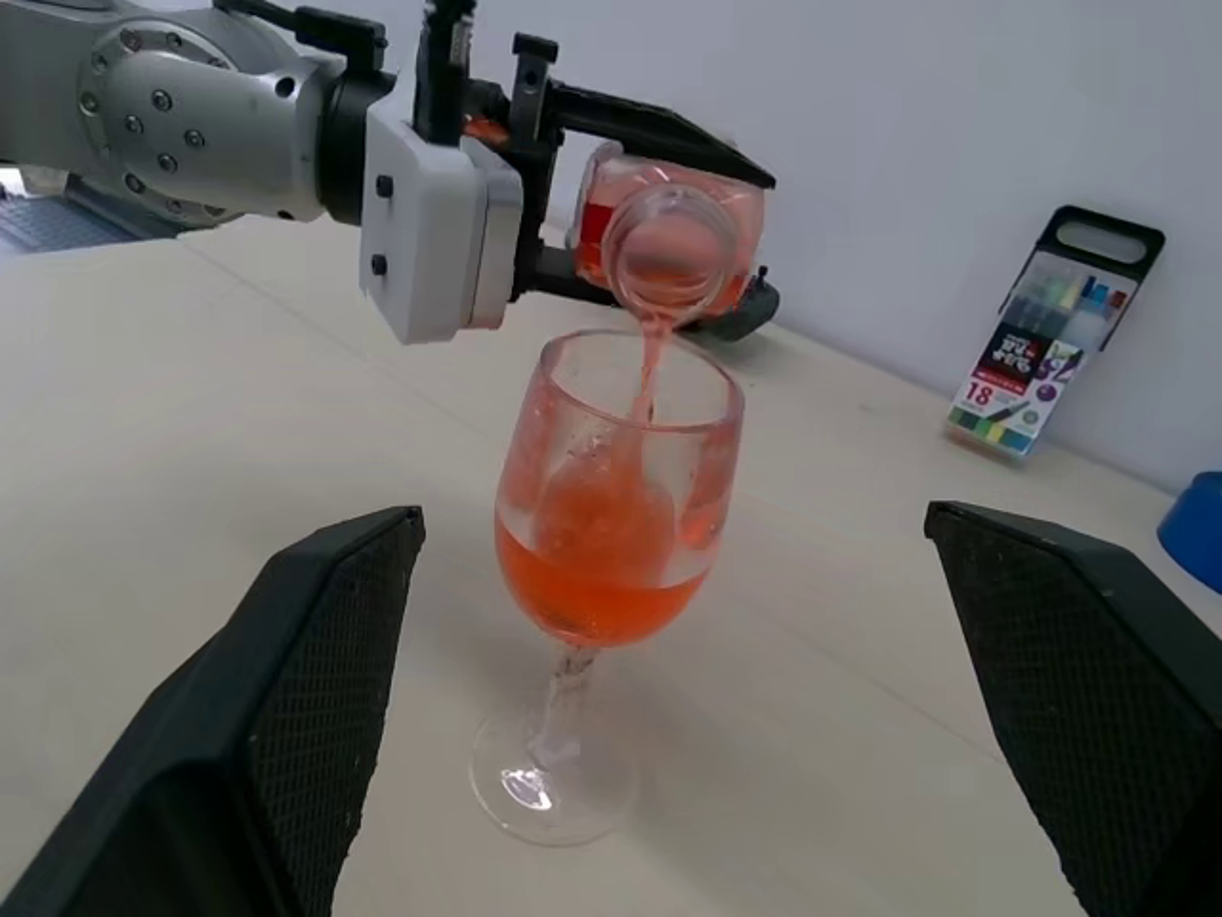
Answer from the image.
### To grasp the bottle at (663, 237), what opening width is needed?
Roughly 58 mm.

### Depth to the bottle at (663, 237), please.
Roughly 220 mm.

